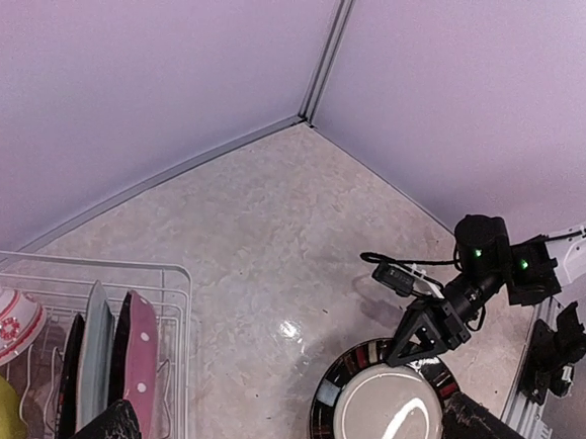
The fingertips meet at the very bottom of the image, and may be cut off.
* **the red-white bowl near (6, 319) axial distance ahead of gripper (centimetres):** 16
* **the red-white bowl near (6, 319) left/right from fingers (centimetres):** left: 29
